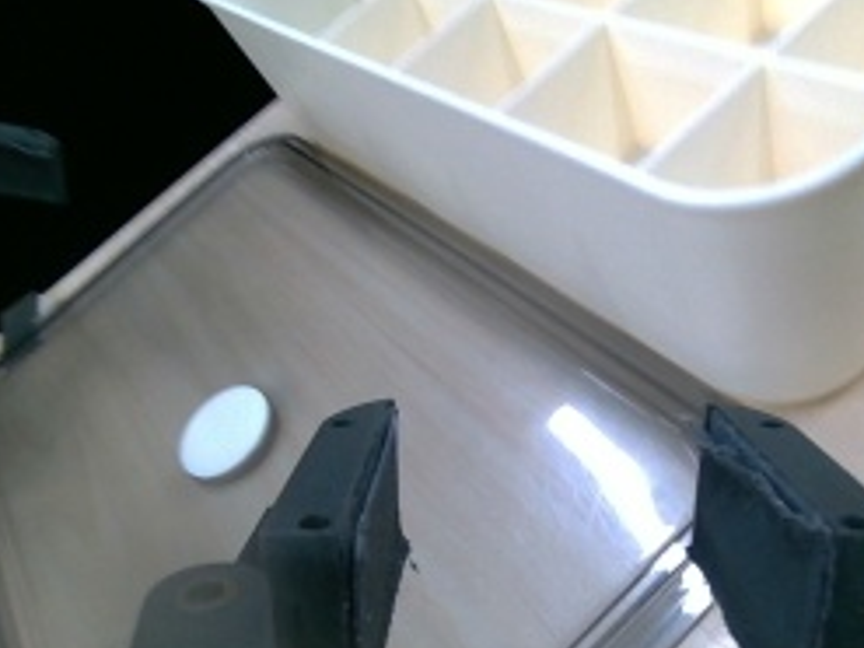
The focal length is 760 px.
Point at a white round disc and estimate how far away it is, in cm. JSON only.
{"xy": [229, 429], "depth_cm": 25.7}
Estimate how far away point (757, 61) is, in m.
0.184
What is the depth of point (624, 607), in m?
0.174
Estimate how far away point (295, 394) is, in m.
0.259
